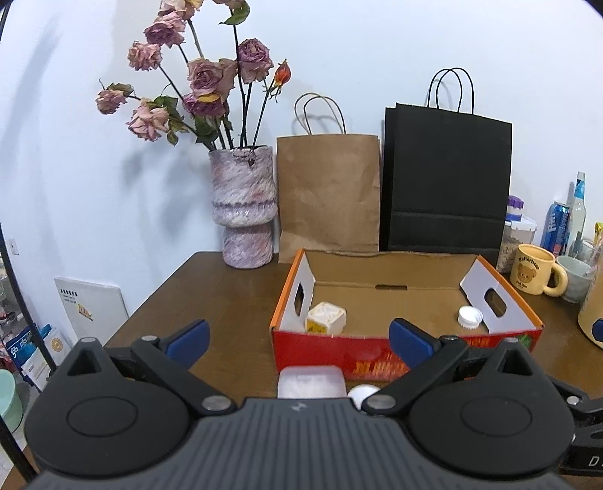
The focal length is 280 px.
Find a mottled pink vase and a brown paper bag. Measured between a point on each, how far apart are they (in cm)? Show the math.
Mottled pink vase: at (244, 189), depth ≈ 50.6 cm
Brown paper bag: at (327, 176), depth ≈ 54.3 cm
Offset across the image ≈ 16.2 cm
Depth offset = 54.3 − 50.6 = 3.7 cm
Total distance = √(offset across the image² + depth offset²) = √(16.2² + 3.7²) = 16.6 cm
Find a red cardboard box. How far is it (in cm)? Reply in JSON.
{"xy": [419, 288], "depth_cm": 48.6}
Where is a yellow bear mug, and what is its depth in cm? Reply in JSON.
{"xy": [534, 264], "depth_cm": 41.6}
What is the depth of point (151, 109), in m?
0.385
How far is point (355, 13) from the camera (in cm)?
44.7
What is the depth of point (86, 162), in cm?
65.1
